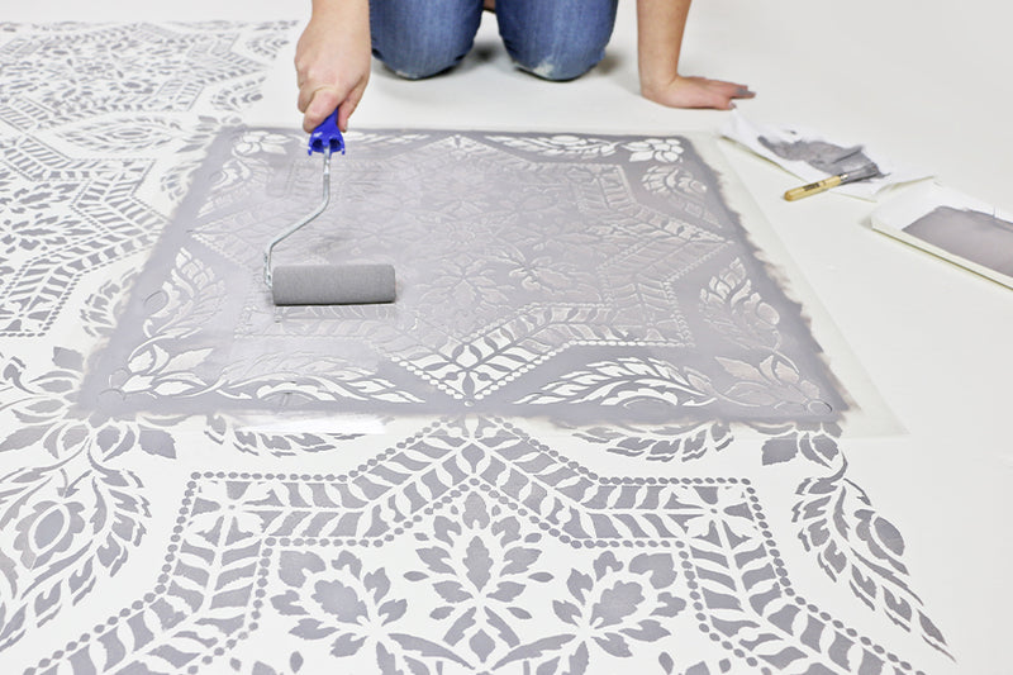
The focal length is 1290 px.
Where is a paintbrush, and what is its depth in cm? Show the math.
Pixel: (832, 181)
Edges: (784, 196), (878, 167)
Span in the image = sqrt((878 - 784)^2 + (196 - 167)^2) = 98 px
Actual span: about 10.8 cm
Distance from the camera = focal length * actual span / span in the image = 1290 * 10.8 / 98 = 142.2 cm
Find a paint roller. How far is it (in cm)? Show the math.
Pixel: (324, 274)
Edges: (319, 127), (329, 304)
Span in the image = sqrt((329 - 319)^2 + (304 - 127)^2) = 177 px
Actual span: about 15.8 cm
Distance from the camera = focal length * actual span / span in the image = 1290 * 15.8 / 177 = 115.2 cm
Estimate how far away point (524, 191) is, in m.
1.360
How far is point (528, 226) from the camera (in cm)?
129.9
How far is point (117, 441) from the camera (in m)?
1.014
